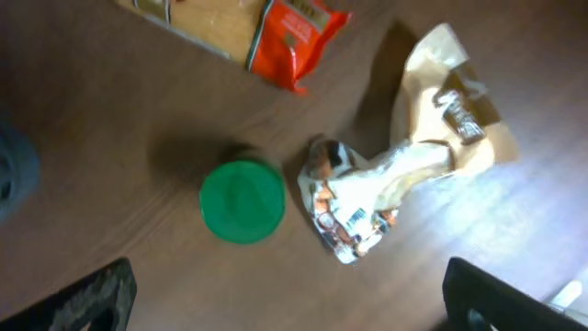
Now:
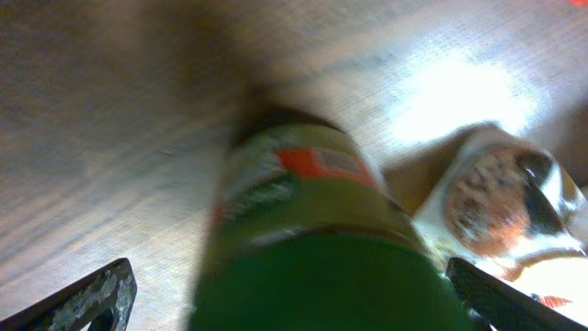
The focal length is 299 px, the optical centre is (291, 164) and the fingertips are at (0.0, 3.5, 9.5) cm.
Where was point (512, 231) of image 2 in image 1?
[325, 168]
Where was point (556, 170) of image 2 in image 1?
[341, 145]
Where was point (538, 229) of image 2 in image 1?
[334, 165]
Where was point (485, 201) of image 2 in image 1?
[317, 161]
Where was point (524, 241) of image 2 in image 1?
[330, 171]
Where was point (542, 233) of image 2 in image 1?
[335, 166]
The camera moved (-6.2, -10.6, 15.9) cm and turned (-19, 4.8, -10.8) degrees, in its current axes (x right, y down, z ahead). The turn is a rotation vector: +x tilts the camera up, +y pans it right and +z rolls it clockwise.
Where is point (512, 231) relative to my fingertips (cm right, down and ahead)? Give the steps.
In image 1: (325, 168)
Lens distortion: small
With the camera's turn undone = (325, 168) rotated by (19, -4.8, 10.8) degrees = (309, 71)
Parallax in x = 309 - 512 = -203 px
Pixels from centre = 309 - 291 = 18 px
Depth = (focal length * move right - pixels from centre * move ahead) / parallax = (299 * (-6.2) - 18 * 15.9) / (-203) = (-1853.8 - 286.2) / (-203) = -2140 / (-203) = 10.5 cm
Right of the camera = (x - centre x) * depth / focal length = (512 - 291) * 10.5 / 299 = 7.8 cm
Down from the camera = (y - centre y) * depth / focal length = (231 - 164) * 10.5 / 299 = 2.4 cm
Offset = (right, down, depth) - fingertips = (7.8, 2.4, 10.5) - (0.0, 3.5, 9.5) = (7.8, -1.1, 1.0) cm
Is that point where the fingertips would close? no
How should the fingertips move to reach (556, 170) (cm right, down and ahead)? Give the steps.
In image 1: (341, 145)
Lens distortion: small
With the camera's turn undone = (341, 145) rotated by (19, -4.8, 10.8) degrees = (331, 49)
Parallax in x = 331 - 556 = -225 px
Pixels from centre = 331 - 291 = 40 px
Depth = (focal length * move right - pixels from centre * move ahead) / parallax = (299 * (-6.2) - 40 * 15.9) / (-225) = (-1853.8 - 636) / (-225) = -2489.8 / (-225) = 11.1 cm
Right of the camera: about 10.0 cm
Down from the camera: about 0.2 cm
Offset = (right, down, depth) - fingertips = (10.0, 0.2, 11.1) - (0.0, 3.5, 9.5) = (10.0, -3.3, 1.6) cm
Is that point where the fingertips would close? no
